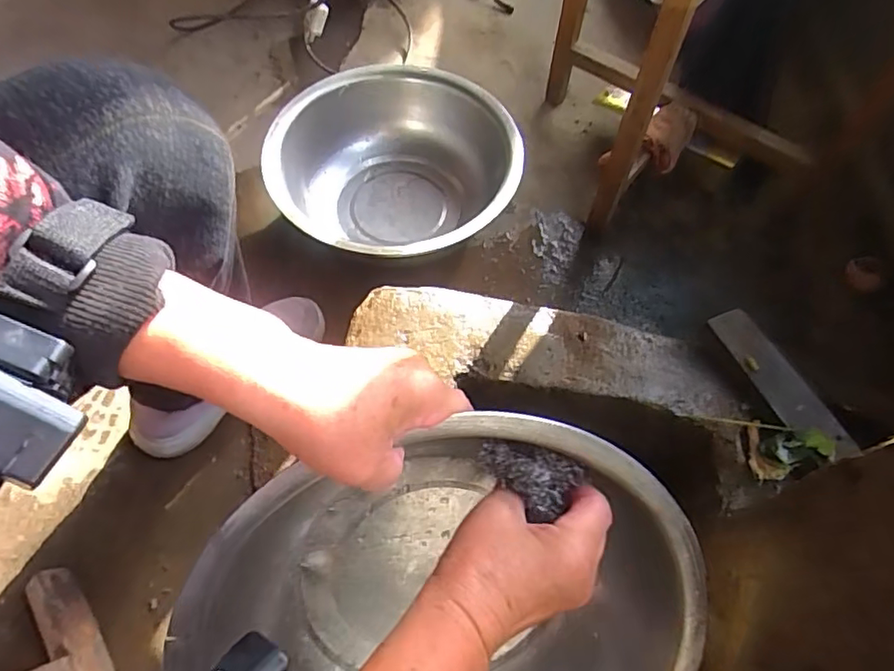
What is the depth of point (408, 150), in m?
0.704
